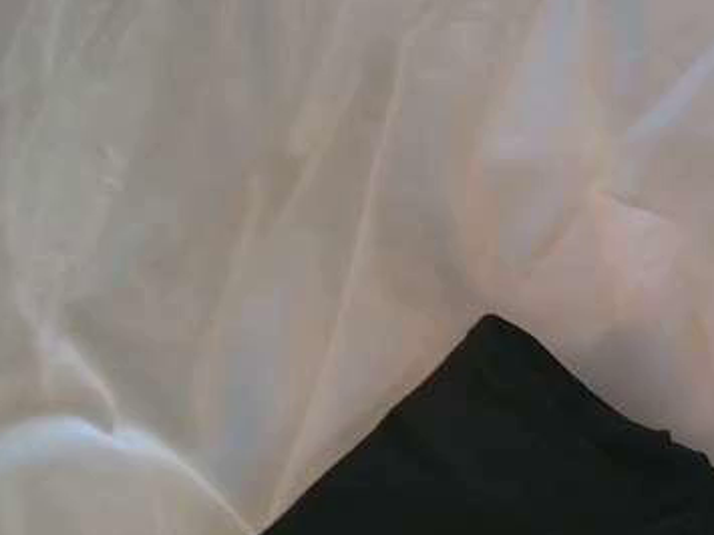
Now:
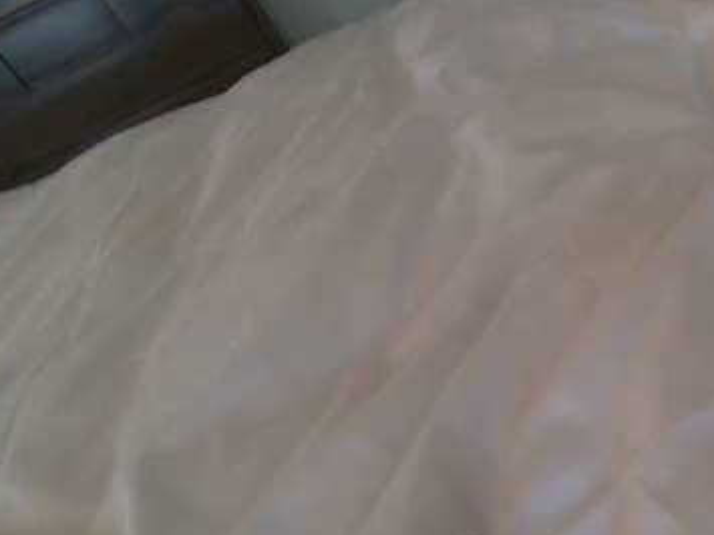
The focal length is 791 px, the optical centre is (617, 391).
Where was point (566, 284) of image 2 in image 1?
[462, 28]
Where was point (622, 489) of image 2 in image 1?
[592, 206]
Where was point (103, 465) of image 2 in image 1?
[19, 334]
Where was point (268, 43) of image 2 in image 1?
out of view
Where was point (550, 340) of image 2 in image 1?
[466, 88]
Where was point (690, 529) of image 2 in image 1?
[670, 222]
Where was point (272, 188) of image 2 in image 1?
[57, 1]
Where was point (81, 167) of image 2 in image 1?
out of view
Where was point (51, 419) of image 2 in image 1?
out of view
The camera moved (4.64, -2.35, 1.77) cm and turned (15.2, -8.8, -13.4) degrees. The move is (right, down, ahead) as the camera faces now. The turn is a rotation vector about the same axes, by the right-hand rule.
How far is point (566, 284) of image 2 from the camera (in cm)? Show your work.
Same point in image 1: (462, 28)
Lens distortion: small
Without the rotation = (462, 28) rotated by (-15.2, 8.8, 13.4) degrees = (649, 251)
Shift in x = 649 − 566 = 83 px
Pixels from centre = 649 − 617 = 32 px
Depth = (focal length × move right − pixels from centre × move ahead) ÷ shift = (791 × 4.64 − 32 × 1.77) ÷ 83 = (3670.24 − 56.64) ÷ 83 = 3613.6 ÷ 83 = 43.5 cm
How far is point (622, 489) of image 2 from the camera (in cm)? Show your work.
Same point in image 1: (592, 206)
Lens distortion: small
Without the rotation = (592, 206) rotated by (-15.2, 8.8, 13.4) degrees = (731, 430)
Shift in x = 731 − 622 = 109 px
Pixels from centre = 731 − 617 = 114 px
Depth = (focal length × move right − pixels from centre × move ahead) ÷ shift = (791 × 4.64 − 114 × 1.77) ÷ 109 = (3670.24 − 201.78) ÷ 109 = 3468.46 ÷ 109 = 31.8 cm
